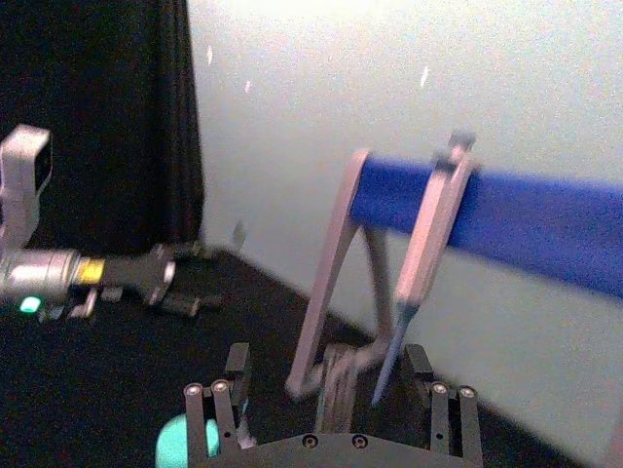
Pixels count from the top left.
- Please tell me the depth of pixel x=315, y=151 as seen from the camera. Roughly is fine.
- Around 0.63 m.
- Depth to pixel x=302, y=285, please. Roughly is fine.
- Around 0.71 m.
- Pixel x=480, y=221 is how far from the camera? Roughly is fine.
- Around 0.29 m.
